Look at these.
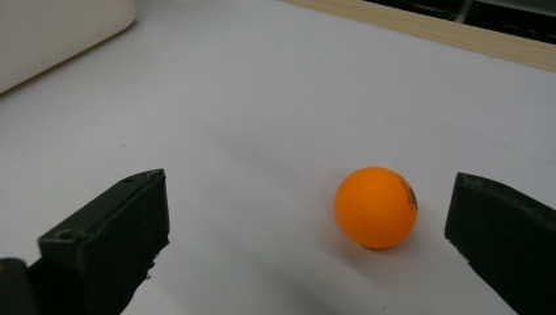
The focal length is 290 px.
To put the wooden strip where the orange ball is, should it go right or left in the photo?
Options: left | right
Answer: left
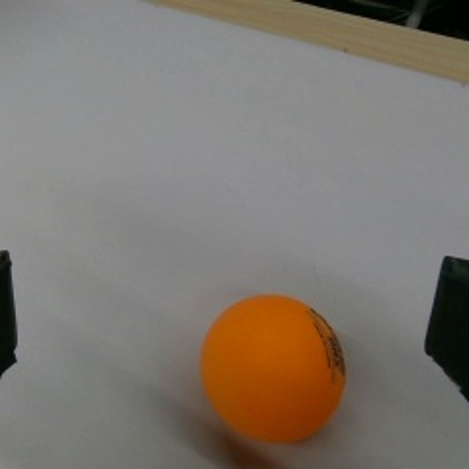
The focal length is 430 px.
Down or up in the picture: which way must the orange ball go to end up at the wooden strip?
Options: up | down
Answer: up
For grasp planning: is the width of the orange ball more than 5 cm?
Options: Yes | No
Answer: No
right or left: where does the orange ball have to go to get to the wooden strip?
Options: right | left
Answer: right
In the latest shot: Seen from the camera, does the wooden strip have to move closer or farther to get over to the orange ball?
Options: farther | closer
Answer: closer
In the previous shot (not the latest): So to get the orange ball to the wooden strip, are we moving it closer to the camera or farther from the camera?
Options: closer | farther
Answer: farther
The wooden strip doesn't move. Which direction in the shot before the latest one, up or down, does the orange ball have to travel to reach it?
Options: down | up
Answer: up
